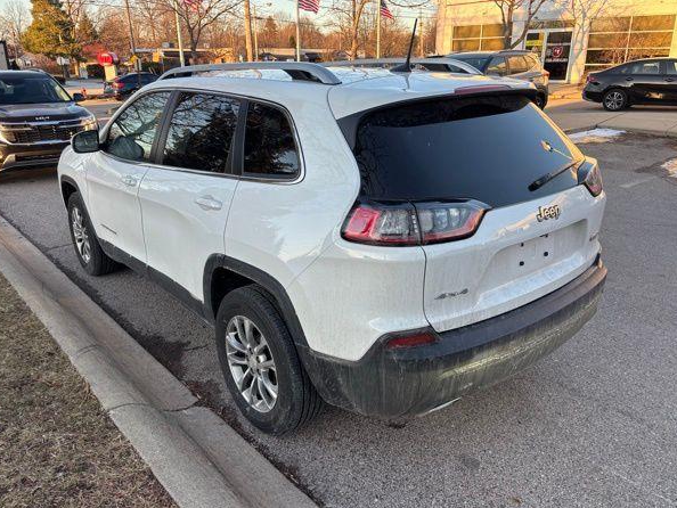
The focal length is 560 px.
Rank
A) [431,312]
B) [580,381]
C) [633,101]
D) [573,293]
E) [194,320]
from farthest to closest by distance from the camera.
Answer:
[633,101]
[194,320]
[580,381]
[573,293]
[431,312]

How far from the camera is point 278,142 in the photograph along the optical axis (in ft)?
8.75

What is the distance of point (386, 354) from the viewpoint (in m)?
2.21

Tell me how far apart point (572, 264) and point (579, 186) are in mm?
393

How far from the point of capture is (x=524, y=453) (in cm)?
275

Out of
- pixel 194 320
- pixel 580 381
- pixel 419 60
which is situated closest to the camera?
pixel 580 381

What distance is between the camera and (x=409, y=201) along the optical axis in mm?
2192

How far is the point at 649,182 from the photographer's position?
850 centimetres

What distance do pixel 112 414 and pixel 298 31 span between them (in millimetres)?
28979

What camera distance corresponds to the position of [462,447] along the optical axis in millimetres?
2820

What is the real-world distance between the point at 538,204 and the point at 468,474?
4.25ft

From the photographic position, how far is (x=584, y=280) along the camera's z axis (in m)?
2.88

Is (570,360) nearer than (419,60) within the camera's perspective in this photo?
Yes

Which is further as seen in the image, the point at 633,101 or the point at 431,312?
the point at 633,101

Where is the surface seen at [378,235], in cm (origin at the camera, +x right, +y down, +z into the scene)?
(16, -7, 217)

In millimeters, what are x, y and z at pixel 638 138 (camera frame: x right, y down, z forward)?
(6603, -2543, 12349)

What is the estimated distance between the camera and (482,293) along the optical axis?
236 centimetres

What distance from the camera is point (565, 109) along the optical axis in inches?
724

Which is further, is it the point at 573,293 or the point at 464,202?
the point at 573,293

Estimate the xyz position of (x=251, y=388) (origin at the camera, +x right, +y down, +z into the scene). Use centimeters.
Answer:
(-46, 72, 297)

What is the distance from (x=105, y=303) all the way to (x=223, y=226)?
2281 mm

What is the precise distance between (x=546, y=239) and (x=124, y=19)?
65527mm

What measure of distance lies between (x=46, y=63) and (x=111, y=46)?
7309mm
